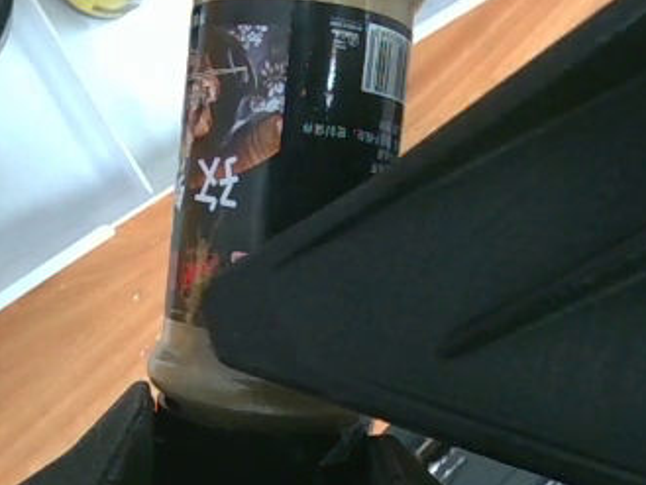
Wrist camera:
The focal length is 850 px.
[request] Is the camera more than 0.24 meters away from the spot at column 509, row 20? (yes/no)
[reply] yes
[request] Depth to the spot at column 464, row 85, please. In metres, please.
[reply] 0.426
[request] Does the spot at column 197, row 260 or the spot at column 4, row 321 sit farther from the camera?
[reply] spot at column 4, row 321
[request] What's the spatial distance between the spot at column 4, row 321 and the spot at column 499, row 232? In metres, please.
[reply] 0.291
